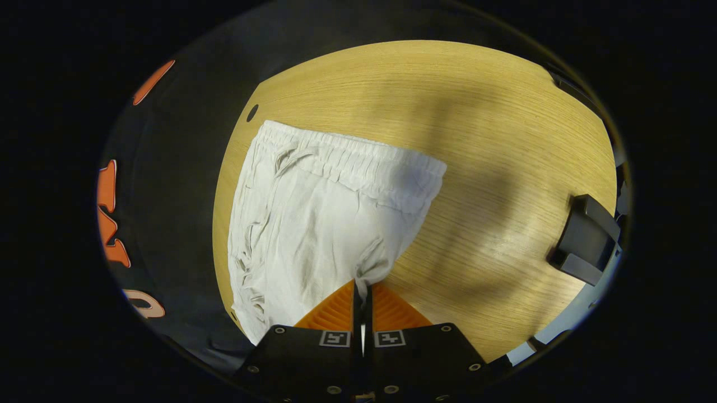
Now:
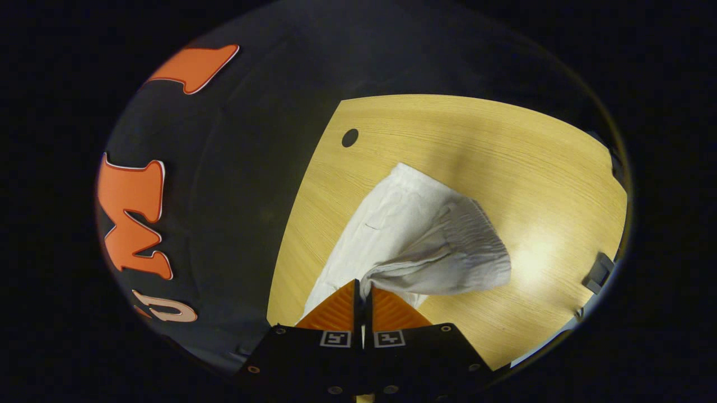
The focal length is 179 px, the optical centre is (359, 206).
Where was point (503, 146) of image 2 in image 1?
[369, 70]
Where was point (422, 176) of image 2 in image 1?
[281, 126]
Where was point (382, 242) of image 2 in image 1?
[252, 202]
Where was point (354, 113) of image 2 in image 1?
[263, 90]
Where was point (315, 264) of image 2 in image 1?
[228, 240]
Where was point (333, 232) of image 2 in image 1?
[233, 203]
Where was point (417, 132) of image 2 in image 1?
[294, 90]
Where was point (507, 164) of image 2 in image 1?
[369, 84]
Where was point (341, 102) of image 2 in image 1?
[259, 84]
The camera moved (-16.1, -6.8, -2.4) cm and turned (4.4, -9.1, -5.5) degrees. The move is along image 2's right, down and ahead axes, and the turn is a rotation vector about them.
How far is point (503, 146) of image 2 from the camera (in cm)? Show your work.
In image 1: (369, 70)
Lens distortion: too large to triangulate
Depth by eye: about 18.8 cm
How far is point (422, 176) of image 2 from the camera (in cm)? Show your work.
In image 1: (281, 126)
Lens distortion: too large to triangulate
Depth by eye: about 26.4 cm
